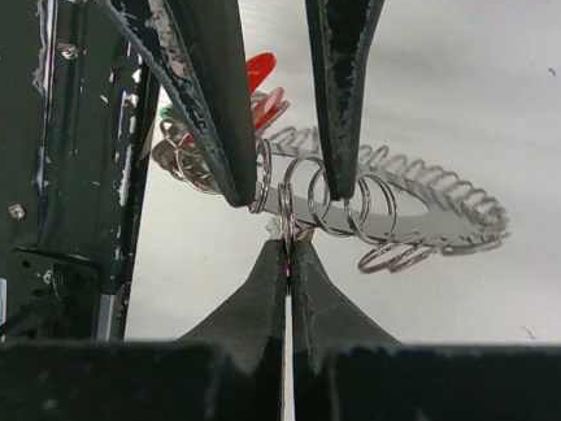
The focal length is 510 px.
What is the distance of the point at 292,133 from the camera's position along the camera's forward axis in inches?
13.34

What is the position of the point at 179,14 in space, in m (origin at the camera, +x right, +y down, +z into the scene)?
(-0.016, -0.031, 0.079)

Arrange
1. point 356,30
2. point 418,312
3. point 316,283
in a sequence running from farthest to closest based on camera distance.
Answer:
point 418,312 > point 316,283 > point 356,30

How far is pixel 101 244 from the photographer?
386 millimetres

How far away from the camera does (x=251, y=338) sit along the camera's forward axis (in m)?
0.080

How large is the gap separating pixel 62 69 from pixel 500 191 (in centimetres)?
30.9

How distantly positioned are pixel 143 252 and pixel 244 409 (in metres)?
0.356

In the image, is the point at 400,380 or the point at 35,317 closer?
the point at 400,380

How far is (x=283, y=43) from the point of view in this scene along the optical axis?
0.323 m

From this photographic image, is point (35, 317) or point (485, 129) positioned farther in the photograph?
point (35, 317)

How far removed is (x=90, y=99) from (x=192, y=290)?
0.159m

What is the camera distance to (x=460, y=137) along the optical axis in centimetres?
33.4

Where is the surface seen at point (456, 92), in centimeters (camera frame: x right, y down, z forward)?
(11.5, -7.7, 32.4)

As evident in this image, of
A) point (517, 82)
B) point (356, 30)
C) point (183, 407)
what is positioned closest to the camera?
point (183, 407)

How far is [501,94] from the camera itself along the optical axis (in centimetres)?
32.1

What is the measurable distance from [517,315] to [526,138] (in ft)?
0.454

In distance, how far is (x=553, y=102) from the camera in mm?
321

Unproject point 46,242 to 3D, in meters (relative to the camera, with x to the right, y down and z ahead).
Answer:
(-0.177, 0.024, 0.388)

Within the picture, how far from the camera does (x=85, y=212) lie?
0.377m

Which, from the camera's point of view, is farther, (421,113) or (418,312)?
(418,312)

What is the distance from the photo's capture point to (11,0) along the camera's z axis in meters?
0.324

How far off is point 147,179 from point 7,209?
0.109 metres

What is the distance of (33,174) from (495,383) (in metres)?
0.387
